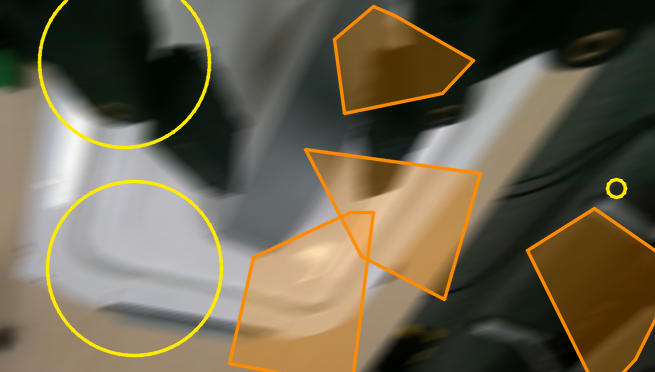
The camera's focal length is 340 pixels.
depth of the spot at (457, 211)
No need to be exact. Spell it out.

three hundred sixty-nine millimetres

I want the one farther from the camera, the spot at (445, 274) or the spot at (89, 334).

the spot at (445, 274)

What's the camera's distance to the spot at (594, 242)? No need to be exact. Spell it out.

one thousand five hundred thirty-seven millimetres

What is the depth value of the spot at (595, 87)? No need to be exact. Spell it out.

one thousand one hundred twelve millimetres

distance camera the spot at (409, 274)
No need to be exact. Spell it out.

four hundred two millimetres

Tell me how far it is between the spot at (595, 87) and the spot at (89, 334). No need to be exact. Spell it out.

one thousand four hundred fifty-seven millimetres

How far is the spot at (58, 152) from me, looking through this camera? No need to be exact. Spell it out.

one hundred fifty-six millimetres

